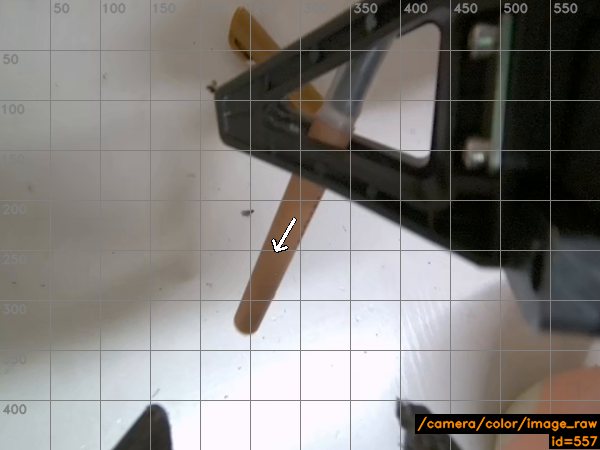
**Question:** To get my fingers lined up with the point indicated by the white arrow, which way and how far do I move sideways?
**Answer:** 0.3 centimeters left

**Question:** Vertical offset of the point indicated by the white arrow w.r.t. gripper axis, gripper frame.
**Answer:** 2.2 centimeters up

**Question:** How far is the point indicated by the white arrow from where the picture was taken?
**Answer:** 12.4 centimeters

